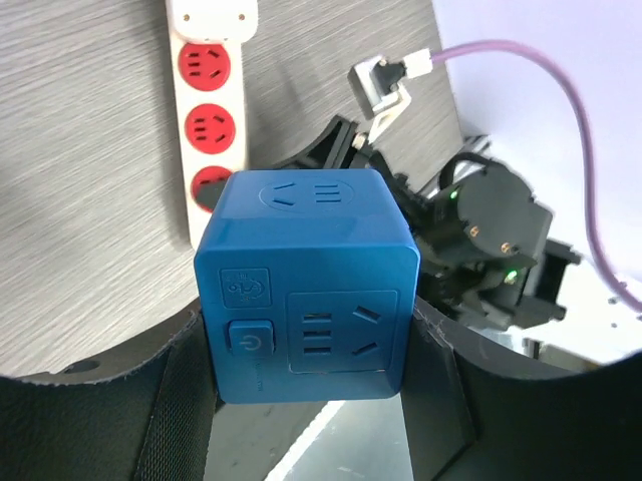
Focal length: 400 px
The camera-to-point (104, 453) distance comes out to 6.1 centimetres.
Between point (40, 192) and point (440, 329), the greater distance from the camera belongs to point (40, 192).
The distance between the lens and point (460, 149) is 60.6 centimetres.
